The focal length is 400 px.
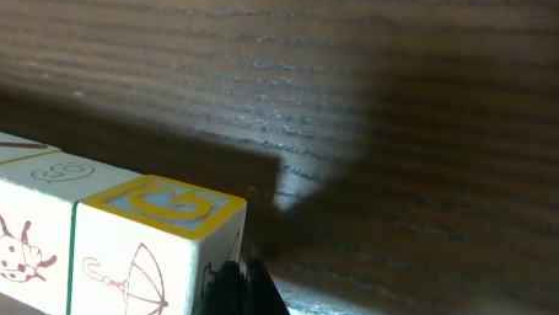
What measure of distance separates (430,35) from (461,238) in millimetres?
43

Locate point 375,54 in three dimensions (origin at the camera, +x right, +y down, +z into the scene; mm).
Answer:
(20, -22, 89)

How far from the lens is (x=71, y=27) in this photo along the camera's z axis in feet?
0.354

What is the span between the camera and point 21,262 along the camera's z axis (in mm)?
87

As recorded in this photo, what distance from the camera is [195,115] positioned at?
0.334 ft

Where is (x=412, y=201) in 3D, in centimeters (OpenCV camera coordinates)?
(2.9, 0.9, 9.2)

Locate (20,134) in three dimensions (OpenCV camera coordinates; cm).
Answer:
(-8.4, -0.7, 12.0)

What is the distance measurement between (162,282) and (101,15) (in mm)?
75

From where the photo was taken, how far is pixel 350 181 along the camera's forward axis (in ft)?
0.310

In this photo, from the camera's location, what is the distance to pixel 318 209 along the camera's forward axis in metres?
0.098

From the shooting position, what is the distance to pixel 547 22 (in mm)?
80

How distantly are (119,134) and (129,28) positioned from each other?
0.029 meters

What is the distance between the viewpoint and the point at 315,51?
91 millimetres

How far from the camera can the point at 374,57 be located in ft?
0.291

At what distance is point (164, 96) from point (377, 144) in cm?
5.5

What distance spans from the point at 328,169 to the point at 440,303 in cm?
3.8

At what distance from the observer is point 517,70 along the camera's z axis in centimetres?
8.3
